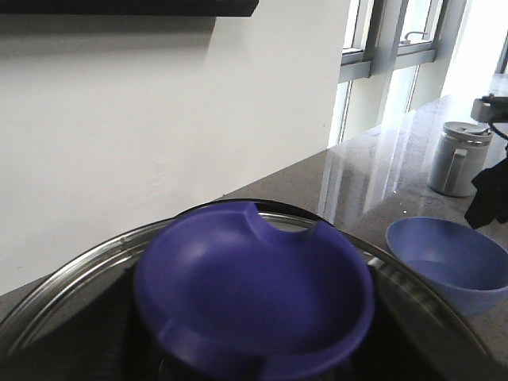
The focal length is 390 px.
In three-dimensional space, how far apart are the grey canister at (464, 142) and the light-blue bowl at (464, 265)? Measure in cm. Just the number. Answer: 27.7
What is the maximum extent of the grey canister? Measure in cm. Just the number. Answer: 14.2
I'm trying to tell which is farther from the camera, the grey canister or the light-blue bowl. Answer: grey canister
